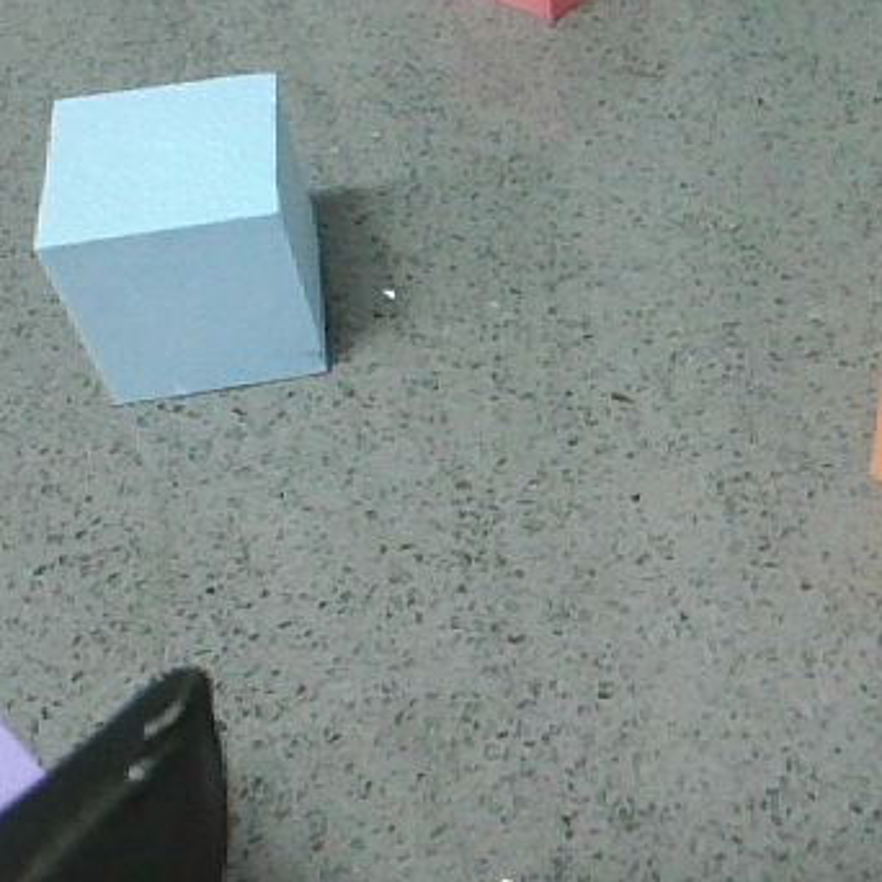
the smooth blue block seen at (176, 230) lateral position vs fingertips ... 9.6 cm left
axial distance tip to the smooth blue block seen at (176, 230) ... 21.0 cm
